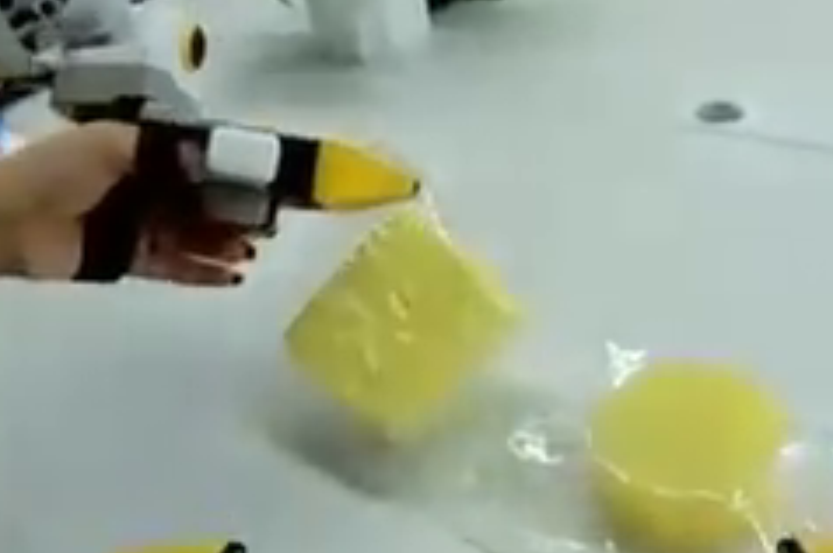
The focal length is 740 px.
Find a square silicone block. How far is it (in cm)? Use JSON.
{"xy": [404, 323], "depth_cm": 33.5}
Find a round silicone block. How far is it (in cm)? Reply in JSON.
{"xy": [684, 453], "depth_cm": 26.8}
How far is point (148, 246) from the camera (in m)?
0.333
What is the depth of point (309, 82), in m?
0.842
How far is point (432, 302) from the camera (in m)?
0.336
